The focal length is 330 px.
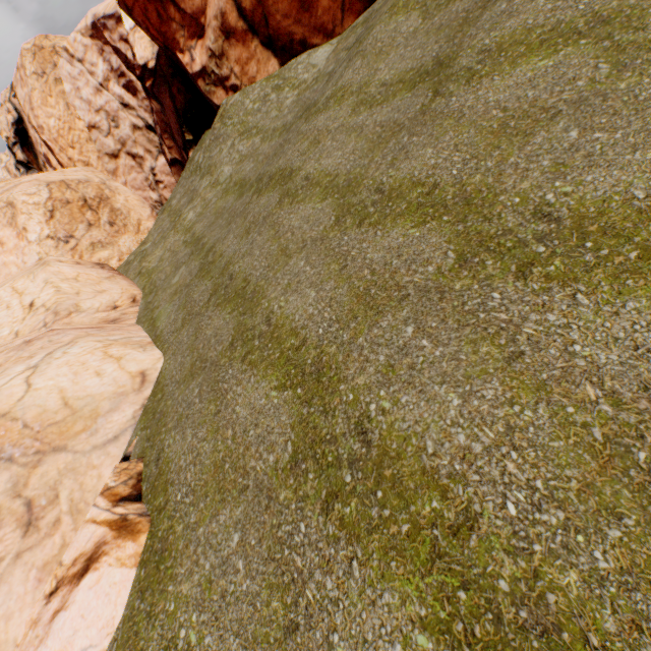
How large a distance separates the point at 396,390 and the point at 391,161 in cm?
473

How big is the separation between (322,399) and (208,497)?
206cm

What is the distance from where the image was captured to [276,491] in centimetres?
372

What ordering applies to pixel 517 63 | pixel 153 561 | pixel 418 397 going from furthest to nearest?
pixel 517 63 > pixel 153 561 > pixel 418 397

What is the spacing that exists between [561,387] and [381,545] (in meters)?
1.99

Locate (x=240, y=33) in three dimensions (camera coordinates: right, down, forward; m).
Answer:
(-4.71, -16.20, 18.03)

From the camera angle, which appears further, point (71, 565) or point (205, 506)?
point (71, 565)

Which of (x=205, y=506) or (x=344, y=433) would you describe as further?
(x=205, y=506)

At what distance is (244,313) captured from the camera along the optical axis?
6.55m

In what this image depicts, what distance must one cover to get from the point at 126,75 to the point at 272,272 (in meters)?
53.3

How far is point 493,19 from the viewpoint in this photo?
247 inches

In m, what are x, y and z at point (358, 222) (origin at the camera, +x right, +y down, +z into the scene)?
(0.59, -1.85, 5.82)

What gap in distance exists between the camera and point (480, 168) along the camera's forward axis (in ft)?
15.0

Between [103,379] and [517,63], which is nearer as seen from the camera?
[517,63]

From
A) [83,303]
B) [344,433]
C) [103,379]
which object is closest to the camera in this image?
[344,433]

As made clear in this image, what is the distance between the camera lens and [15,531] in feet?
19.9

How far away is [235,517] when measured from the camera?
3.87 m

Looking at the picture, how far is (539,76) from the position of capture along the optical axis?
15.5 ft

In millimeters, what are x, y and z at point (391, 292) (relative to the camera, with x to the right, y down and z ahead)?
(869, -438, 4312)

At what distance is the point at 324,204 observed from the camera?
6961mm

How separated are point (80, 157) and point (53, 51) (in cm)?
1378

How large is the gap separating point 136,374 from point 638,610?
9.34m

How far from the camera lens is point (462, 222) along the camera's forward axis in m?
4.27
